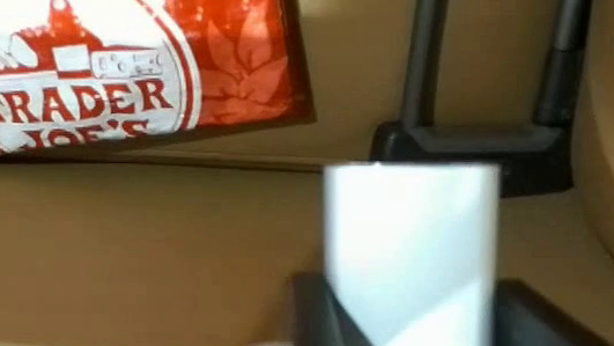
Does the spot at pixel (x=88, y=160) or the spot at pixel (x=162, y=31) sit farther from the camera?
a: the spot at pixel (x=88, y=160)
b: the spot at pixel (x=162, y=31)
a
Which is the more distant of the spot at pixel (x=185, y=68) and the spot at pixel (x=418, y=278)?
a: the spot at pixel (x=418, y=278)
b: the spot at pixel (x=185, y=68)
b
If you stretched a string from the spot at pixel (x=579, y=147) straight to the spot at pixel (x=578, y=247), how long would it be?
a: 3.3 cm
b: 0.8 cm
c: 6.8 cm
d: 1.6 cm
c
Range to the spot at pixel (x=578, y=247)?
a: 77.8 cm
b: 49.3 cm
b
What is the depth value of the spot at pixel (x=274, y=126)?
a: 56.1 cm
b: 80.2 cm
a
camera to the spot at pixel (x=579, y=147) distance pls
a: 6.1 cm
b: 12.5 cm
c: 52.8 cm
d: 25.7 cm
c
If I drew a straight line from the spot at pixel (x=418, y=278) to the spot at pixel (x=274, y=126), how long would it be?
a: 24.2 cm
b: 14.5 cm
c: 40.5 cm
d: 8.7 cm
c
